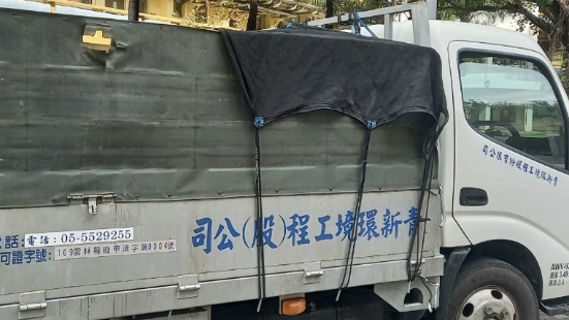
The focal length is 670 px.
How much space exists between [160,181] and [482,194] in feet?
7.25

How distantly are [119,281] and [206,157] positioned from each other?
0.72 m

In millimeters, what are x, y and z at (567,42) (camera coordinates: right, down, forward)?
(4229, -1770, 10532)

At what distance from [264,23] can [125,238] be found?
26.7 metres

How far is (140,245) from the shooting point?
3.03 m

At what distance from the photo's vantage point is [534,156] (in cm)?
467

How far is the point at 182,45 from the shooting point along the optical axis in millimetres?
3161

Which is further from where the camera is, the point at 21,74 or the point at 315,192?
the point at 315,192

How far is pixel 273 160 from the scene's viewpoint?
345 centimetres

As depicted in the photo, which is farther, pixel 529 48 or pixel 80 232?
pixel 529 48

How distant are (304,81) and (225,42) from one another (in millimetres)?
487

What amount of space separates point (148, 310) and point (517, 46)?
312 cm

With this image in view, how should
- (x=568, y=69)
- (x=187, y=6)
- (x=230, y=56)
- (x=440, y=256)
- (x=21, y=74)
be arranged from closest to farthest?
(x=21, y=74) → (x=230, y=56) → (x=440, y=256) → (x=568, y=69) → (x=187, y=6)

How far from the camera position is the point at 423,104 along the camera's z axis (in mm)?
3975

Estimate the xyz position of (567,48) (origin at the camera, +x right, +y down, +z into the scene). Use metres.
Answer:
(4.27, -1.71, 10.63)

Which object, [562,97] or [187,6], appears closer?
[562,97]

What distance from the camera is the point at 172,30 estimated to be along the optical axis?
3126 mm

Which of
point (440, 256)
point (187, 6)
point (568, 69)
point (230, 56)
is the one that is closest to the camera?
point (230, 56)

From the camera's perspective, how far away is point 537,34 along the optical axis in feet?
56.8

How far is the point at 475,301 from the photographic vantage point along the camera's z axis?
4489mm

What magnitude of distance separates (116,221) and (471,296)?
2.53 metres

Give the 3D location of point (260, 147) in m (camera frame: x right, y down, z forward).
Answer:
(-0.12, -0.07, 3.40)

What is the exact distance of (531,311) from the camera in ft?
15.5
